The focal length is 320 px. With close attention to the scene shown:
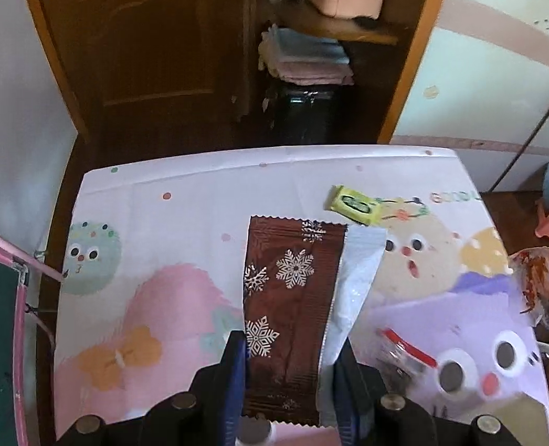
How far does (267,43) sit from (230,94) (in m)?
0.382

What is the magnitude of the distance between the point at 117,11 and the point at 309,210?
118.6 cm

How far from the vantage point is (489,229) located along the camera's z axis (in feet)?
1.469

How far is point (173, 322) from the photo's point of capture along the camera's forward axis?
13.84 inches

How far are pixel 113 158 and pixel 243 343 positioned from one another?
1.521m

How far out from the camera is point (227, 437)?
2.67 inches

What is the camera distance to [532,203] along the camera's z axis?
4.665ft

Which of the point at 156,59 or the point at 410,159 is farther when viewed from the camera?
the point at 156,59

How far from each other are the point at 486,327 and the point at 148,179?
536 millimetres

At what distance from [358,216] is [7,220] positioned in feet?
3.580

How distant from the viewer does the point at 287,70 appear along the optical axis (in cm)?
101.6

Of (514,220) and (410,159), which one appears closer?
(410,159)

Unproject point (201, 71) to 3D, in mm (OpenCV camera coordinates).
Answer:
(-323, -678, 1301)

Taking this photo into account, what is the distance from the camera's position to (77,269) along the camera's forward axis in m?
0.381

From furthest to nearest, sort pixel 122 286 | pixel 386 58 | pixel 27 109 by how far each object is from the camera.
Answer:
pixel 27 109, pixel 386 58, pixel 122 286

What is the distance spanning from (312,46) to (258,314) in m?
1.197

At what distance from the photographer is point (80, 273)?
378mm

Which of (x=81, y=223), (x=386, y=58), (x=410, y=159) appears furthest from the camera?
(x=386, y=58)

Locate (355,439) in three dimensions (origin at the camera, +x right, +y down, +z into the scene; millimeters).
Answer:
(20, 52, 64)

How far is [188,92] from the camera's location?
1.383m

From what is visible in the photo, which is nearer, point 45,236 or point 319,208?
point 319,208

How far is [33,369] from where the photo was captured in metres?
0.791

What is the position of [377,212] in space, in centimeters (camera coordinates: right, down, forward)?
(14.1, -1.6, 43.2)
